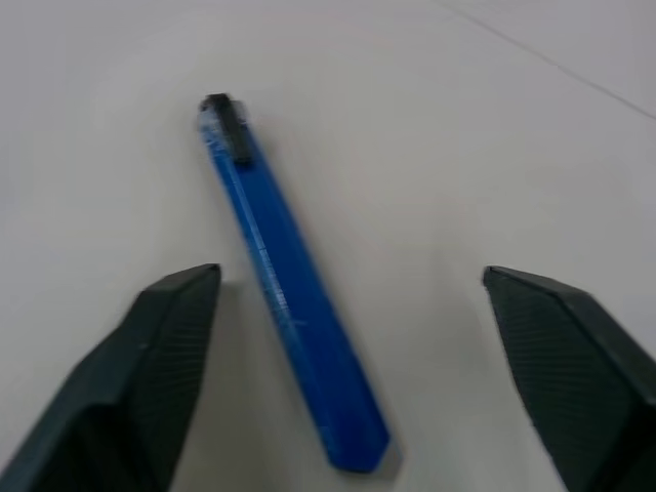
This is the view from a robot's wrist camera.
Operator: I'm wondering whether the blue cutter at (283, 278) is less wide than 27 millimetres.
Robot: yes
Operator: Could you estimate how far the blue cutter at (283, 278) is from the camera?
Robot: 98 millimetres
